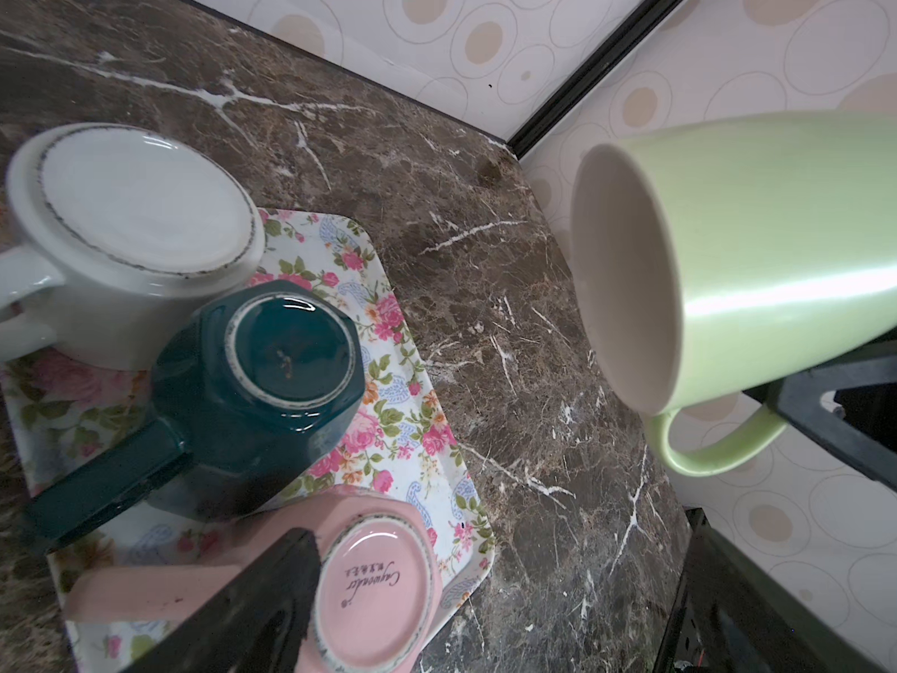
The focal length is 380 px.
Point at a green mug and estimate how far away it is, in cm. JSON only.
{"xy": [769, 234], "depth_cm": 9.7}
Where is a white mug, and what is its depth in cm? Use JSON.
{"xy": [137, 225], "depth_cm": 15.3}
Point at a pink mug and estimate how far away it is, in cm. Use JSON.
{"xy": [380, 582], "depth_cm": 13.8}
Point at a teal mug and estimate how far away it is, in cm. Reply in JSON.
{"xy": [257, 377], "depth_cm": 13.3}
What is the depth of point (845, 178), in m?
0.100
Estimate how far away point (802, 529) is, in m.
0.590
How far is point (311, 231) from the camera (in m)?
0.306
